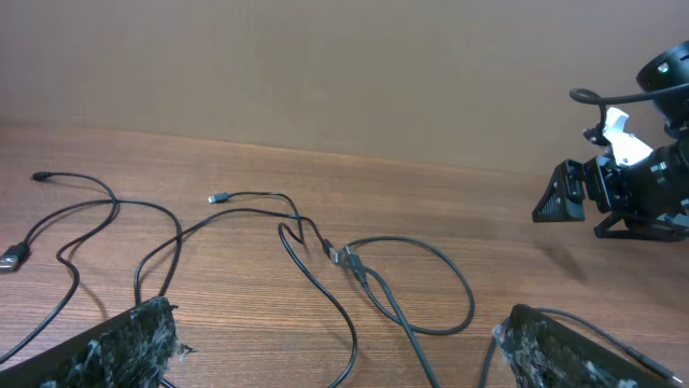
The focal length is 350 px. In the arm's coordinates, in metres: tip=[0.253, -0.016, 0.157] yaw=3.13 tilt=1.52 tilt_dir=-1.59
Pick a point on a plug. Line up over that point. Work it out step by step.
Plug: at (15, 254)
Where the gripper would land: below the picture
Error right in the picture ≈ -0.273 m
Error up in the picture ≈ 0.176 m
Picture right, in the arm's axes = (cos(yaw), sin(yaw)) = (cos(3.13), sin(3.13)) = (-1.000, 0.012)
Picture up, in the arm's axes = (-sin(yaw), cos(yaw)) = (-0.012, -1.000)
Move = error right × picture right + error up × picture up = -0.273 × (-1.000, 0.012) + 0.176 × (-0.012, -1.000) = (0.271, -0.179) m
New position = tip + move = (0.253, -0.016) + (0.271, -0.179) = (0.524, -0.195) m
Length of the move = √(0.271² + (-0.179)²) = 0.325 m
Already lined up (within 0.02 m)? 0.325 ≥ 0.02, so no
